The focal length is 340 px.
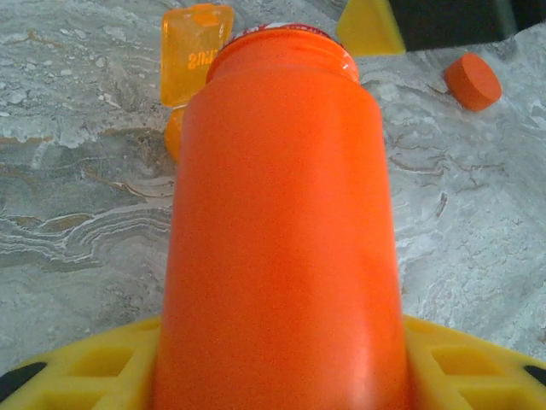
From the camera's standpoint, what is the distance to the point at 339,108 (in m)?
0.07

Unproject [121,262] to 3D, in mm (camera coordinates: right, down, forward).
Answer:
(-60, 22, 128)

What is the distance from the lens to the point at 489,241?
24.1 cm

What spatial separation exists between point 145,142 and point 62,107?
0.04 meters

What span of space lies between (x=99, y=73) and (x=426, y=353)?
167 millimetres

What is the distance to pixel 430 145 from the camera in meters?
0.25

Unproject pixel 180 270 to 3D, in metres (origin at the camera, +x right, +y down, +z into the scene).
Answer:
(-0.018, 0.012, 0.062)

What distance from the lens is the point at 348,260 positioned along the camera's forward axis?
60 millimetres

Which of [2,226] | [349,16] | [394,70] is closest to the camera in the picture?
[2,226]

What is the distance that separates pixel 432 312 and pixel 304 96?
17.1cm

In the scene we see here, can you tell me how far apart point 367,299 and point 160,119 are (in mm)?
134

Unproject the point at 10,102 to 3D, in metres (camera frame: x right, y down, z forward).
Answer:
(-0.105, -0.040, 0.131)

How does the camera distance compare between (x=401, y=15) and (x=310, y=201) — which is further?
(x=401, y=15)

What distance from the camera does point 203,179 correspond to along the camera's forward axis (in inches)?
2.59

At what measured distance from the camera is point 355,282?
2.35 inches

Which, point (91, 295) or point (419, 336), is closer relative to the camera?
point (419, 336)

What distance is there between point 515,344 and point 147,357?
0.24 m

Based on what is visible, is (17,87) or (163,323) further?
(17,87)

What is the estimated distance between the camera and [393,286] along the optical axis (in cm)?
6.7

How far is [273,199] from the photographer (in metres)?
0.06

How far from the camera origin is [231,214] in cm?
6.1

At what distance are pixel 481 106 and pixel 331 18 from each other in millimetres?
155

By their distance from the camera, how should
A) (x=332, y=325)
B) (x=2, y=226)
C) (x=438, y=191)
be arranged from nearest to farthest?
(x=332, y=325), (x=2, y=226), (x=438, y=191)
